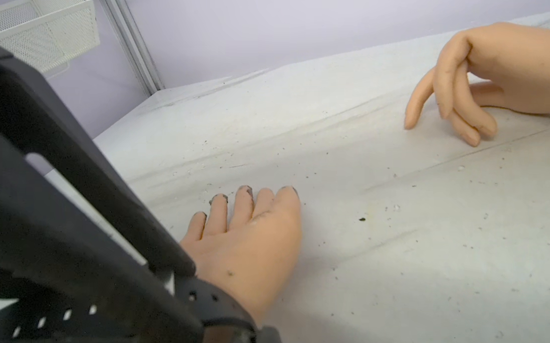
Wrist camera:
Please report the distance between the lens and the strap at column 214, row 299. -> 100 mm
Depth ordering question: pixel column 427, row 133 in front of pixel column 313, row 268 relative to the camera? Answer yes or no. -> No
Please give distance of pixel column 491, row 57 from pixel column 427, row 133. -> 76 mm
Quick one: depth of pixel column 394, row 136? -> 295 mm
